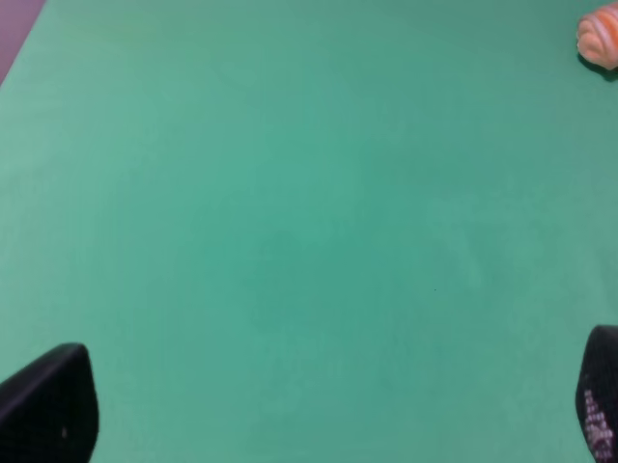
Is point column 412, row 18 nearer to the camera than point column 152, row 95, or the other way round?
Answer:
point column 152, row 95
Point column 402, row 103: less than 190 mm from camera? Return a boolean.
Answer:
False
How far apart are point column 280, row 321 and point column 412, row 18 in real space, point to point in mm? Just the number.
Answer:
317
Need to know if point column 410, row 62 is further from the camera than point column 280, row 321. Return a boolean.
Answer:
True
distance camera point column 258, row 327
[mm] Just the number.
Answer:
368
